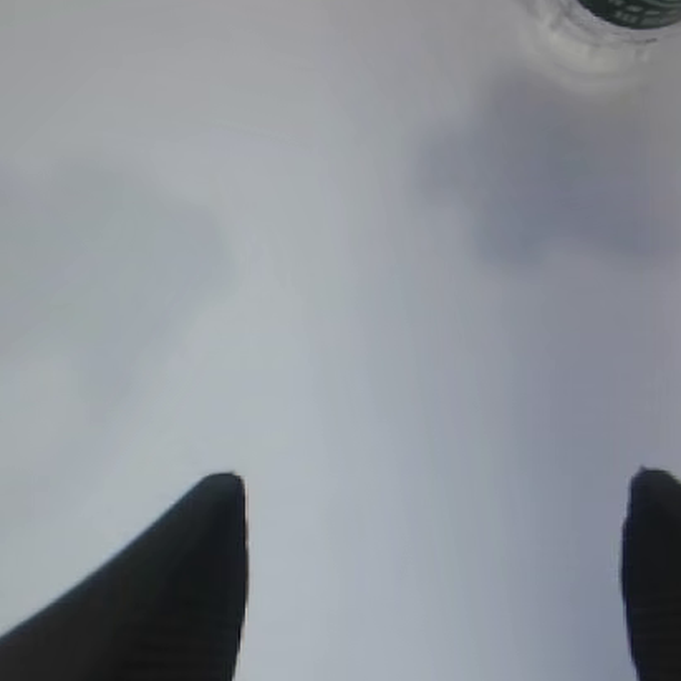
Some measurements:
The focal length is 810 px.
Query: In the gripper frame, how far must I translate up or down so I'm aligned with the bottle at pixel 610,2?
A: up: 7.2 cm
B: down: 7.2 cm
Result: A
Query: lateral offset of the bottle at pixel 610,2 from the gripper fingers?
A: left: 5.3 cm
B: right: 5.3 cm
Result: B
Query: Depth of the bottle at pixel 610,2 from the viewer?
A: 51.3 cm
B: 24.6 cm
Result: B
